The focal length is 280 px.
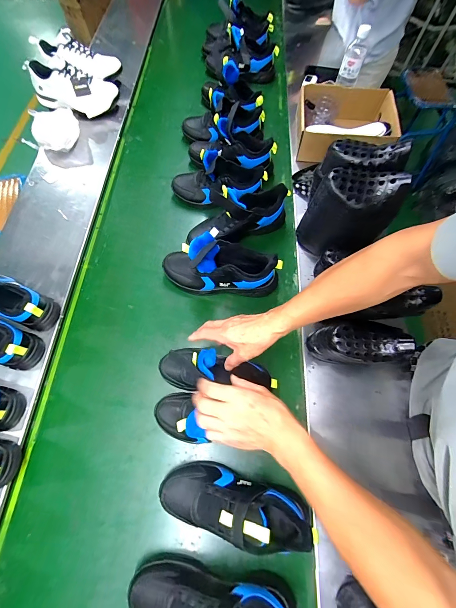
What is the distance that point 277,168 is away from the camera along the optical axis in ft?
2.835

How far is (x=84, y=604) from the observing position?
496mm

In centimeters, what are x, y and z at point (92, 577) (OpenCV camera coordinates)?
(-24.3, 48.6, 51.4)

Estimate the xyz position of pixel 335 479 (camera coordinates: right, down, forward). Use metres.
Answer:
(0.127, 0.206, 0.345)

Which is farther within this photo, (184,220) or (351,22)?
(351,22)

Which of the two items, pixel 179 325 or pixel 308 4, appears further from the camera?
pixel 308 4

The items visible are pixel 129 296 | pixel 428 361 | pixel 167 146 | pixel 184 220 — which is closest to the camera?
pixel 428 361

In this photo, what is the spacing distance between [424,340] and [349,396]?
10.71 inches

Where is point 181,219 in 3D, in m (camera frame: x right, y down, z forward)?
(-0.140, -0.257, 0.816)

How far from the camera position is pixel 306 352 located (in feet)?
2.062

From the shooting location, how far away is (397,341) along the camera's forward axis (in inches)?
19.56

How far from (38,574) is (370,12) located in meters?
1.711

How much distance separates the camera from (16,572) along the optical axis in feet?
1.669

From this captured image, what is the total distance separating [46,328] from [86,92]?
83.2 centimetres

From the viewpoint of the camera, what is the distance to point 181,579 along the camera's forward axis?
473 mm

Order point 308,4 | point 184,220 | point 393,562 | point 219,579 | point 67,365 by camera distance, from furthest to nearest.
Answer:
point 308,4, point 184,220, point 67,365, point 219,579, point 393,562

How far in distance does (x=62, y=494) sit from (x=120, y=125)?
110.2cm

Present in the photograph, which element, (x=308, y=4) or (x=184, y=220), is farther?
(x=308, y=4)

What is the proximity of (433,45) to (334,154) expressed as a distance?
1705 mm

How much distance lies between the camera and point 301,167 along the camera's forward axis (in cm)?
84.9

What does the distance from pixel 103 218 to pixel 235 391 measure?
68.0 centimetres

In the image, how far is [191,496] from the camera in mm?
509

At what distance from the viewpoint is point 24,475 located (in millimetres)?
565
